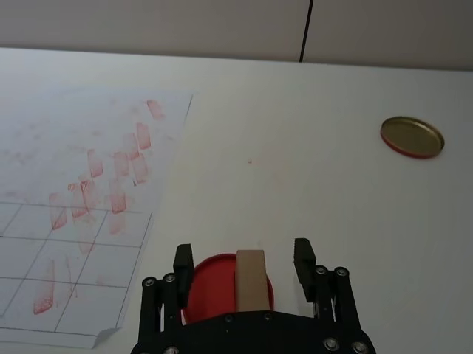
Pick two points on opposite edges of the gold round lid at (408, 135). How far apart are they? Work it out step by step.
Real size ≈ 6.6 cm
Edge pixels: (381, 127), (443, 147)
Apparent size = √((443 - 381)² + (147 - 127)²) = 65 px
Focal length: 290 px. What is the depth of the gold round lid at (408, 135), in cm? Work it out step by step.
Depth = focal length × real size / apparent size = 290 × 6.6 / 65 = 29.4 cm
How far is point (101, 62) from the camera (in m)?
0.41
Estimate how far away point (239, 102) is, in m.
0.35
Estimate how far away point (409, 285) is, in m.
0.22
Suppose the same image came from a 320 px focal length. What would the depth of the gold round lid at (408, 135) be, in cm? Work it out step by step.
Depth = focal length × real size / apparent size = 320 × 6.6 / 65 = 32.5 cm
